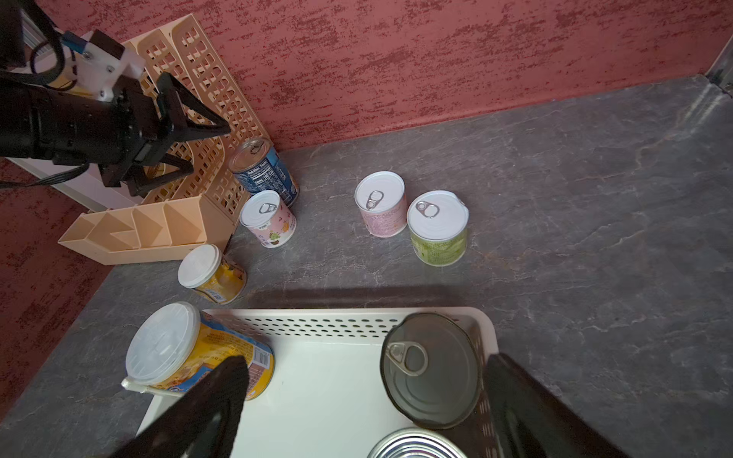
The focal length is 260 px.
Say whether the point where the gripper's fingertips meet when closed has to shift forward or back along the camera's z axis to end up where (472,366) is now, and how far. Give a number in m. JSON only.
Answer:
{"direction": "forward", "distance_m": 0.091}

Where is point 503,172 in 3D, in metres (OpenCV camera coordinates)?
(0.228, -0.078, 0.413)

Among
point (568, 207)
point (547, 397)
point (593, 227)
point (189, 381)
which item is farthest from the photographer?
point (568, 207)

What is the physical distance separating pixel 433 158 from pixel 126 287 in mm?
647

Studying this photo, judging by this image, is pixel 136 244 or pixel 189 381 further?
pixel 136 244

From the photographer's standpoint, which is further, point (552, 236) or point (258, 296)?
point (258, 296)

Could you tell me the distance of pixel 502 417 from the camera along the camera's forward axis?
85 mm

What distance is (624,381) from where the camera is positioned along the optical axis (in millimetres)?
237

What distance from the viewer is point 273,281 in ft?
1.376

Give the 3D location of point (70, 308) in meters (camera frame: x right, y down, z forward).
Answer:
(-0.620, 0.167, 0.546)

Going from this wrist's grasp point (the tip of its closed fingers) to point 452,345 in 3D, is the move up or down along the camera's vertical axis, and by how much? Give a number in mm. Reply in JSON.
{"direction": "down", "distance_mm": 36}

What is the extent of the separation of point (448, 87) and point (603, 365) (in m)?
0.465

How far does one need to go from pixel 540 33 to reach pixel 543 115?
0.400ft

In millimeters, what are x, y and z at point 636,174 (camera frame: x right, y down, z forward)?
(372, -63, 346)

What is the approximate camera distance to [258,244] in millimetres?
480

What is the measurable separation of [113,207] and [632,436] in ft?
2.692

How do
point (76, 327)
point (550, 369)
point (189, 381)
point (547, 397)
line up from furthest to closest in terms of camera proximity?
point (76, 327) > point (550, 369) > point (189, 381) > point (547, 397)

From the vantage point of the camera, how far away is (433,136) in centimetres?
51.0

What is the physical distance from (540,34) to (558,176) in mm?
233

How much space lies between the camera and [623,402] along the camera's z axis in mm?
230

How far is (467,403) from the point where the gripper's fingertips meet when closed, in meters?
0.125

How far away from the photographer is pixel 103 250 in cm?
51.2

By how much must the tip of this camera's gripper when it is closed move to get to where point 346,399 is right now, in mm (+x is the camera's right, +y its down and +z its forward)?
(-18, 134, 196)

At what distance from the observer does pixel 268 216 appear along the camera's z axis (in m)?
0.421

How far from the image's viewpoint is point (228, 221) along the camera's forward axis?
504 millimetres

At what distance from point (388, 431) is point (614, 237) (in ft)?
1.104

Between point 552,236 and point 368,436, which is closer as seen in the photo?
point 368,436
